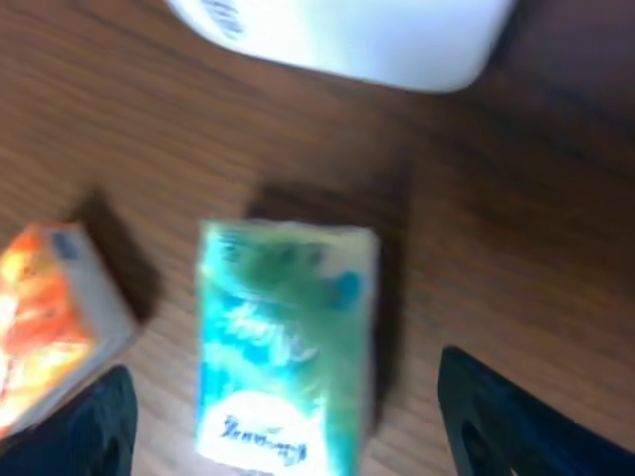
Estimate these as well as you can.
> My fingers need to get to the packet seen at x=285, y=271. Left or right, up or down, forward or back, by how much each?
right by 0.1 in, then up by 0.5 in, then forward by 1.2 in
